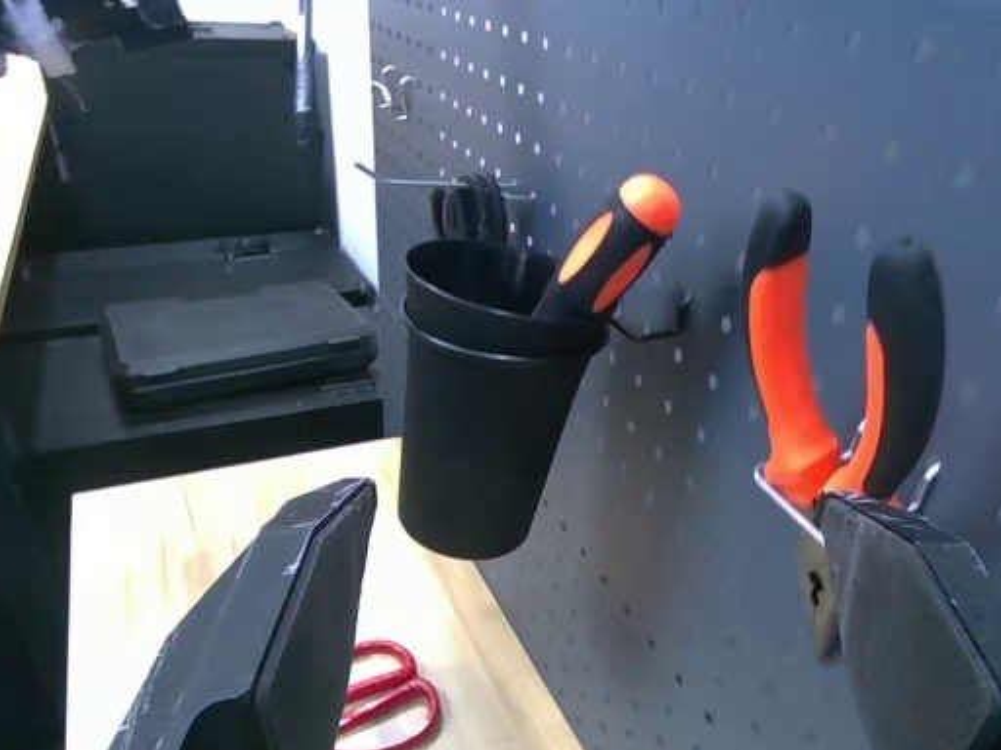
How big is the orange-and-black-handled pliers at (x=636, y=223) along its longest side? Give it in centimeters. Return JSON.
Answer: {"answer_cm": 5.7}
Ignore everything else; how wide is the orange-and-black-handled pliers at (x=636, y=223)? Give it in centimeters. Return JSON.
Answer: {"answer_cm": 2.3}
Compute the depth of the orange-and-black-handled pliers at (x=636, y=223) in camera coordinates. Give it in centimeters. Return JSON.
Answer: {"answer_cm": 25.0}
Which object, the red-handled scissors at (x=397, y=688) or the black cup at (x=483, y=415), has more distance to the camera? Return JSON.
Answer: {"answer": "red-handled scissors"}
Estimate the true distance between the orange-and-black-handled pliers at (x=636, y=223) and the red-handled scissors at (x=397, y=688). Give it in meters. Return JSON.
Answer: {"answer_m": 0.368}
